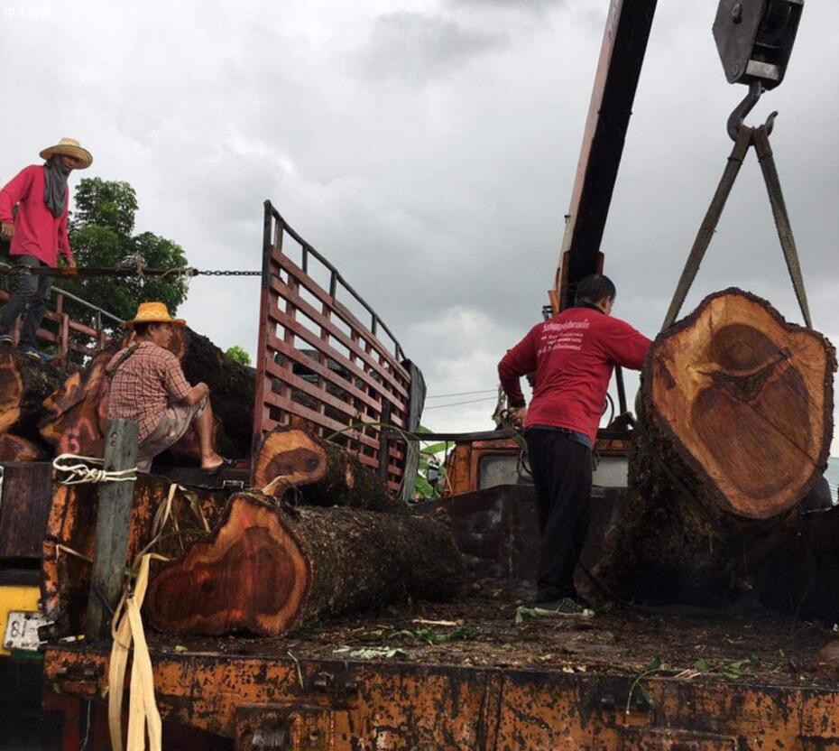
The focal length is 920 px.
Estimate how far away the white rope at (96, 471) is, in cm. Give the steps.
Edges: (52, 469), (137, 469)
Physical size: about 24.1 cm
Apparent size = 137 - 52 = 85 px
Depth = focal length * physical size / apparent size = 920 * 24.1 / 85 = 260.8 cm
